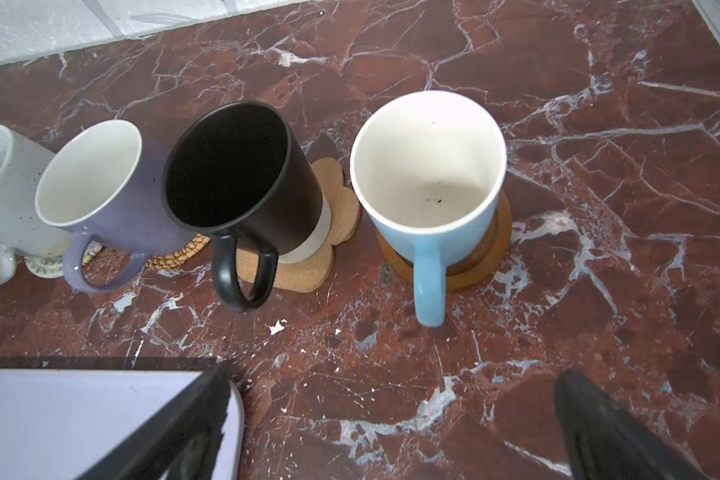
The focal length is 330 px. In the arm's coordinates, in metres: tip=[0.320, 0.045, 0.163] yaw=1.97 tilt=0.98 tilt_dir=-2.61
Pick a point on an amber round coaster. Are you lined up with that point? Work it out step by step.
Amber round coaster: pixel (163, 262)
Spot straight below the gripper: (428, 386)
Gap right in the picture: about -0.240 m
Gap up in the picture: about 0.098 m
Picture right, in the arm's axes = (cos(yaw), sin(yaw)) = (cos(1.97), sin(1.97)) = (-0.389, 0.921)
Picture up, in the arm's axes = (-sin(yaw), cos(yaw)) = (-0.921, -0.389)
Move = gap right * picture right + gap up * picture up = -0.240 * (-0.389, 0.921) + 0.098 * (-0.921, -0.389) = (0.003, -0.259) m
Target = tip + move = (0.320, 0.045) + (0.003, -0.259) = (0.323, -0.214) m
Length of the move = sqrt(0.003^2 + (-0.259)^2) = 0.259 m
Lined up (within 0.02 m)? 0.259 >= 0.02, so no
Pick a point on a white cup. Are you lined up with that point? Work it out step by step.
White cup: pixel (5, 224)
Spot straight below the gripper: (428, 386)
Gap right in the picture: about -0.329 m
Gap up in the picture: about 0.111 m
Picture right, in the arm's axes = (cos(yaw), sin(yaw)) = (cos(1.97), sin(1.97)) = (-0.389, 0.921)
Picture up, in the arm's axes = (-sin(yaw), cos(yaw)) = (-0.921, -0.389)
Move = gap right * picture right + gap up * picture up = -0.329 * (-0.389, 0.921) + 0.111 * (-0.921, -0.389) = (0.026, -0.346) m
Target = tip + move = (0.320, 0.045) + (0.026, -0.346) = (0.346, -0.301) m
Length of the move = sqrt(0.026^2 + (-0.346)^2) = 0.347 m
Lined up (within 0.02 m)? 0.347 >= 0.02, so no
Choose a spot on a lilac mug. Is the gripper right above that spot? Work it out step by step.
Lilac mug: pixel (121, 212)
Spot straight below the gripper: (428, 386)
Gap right in the picture: about -0.209 m
Gap up in the picture: about 0.107 m
Picture right, in the arm's axes = (cos(yaw), sin(yaw)) = (cos(1.97), sin(1.97)) = (-0.389, 0.921)
Picture up, in the arm's axes = (-sin(yaw), cos(yaw)) = (-0.921, -0.389)
Move = gap right * picture right + gap up * picture up = -0.209 * (-0.389, 0.921) + 0.107 * (-0.921, -0.389) = (-0.017, -0.234) m
Target = tip + move = (0.320, 0.045) + (-0.017, -0.234) = (0.303, -0.189) m
Length of the move = sqrt((-0.017)^2 + (-0.234)^2) = 0.235 m
Lined up (within 0.02 m)? 0.235 >= 0.02, so no
